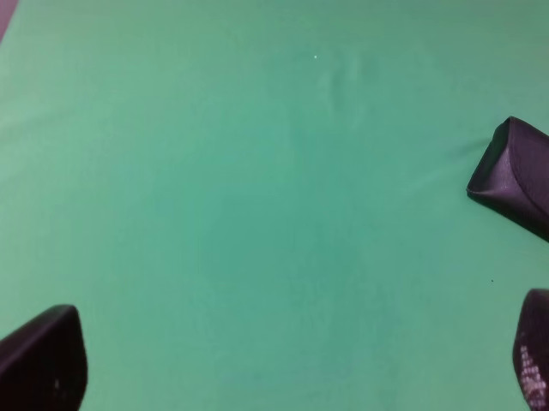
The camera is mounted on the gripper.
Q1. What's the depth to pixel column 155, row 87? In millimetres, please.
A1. approx. 472 millimetres

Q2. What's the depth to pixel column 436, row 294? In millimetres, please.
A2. approx. 389 millimetres

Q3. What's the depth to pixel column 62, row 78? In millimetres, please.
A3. approx. 474 millimetres

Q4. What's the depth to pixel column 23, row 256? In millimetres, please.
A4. approx. 403 millimetres

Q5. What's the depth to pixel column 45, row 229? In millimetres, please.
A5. approx. 412 millimetres

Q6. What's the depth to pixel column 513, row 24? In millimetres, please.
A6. approx. 503 millimetres

